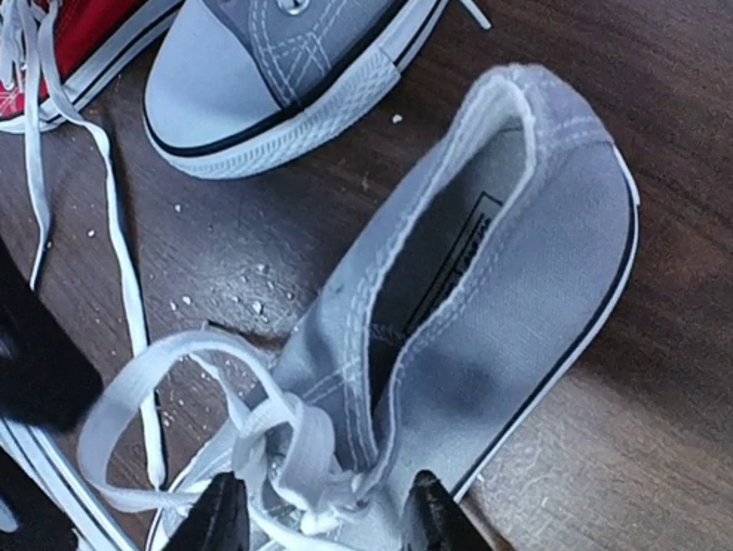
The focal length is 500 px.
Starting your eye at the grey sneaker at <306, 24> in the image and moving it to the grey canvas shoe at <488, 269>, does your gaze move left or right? Right
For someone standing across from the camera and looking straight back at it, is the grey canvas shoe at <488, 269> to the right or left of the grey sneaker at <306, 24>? Left
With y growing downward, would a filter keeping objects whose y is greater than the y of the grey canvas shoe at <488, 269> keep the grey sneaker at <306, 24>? No
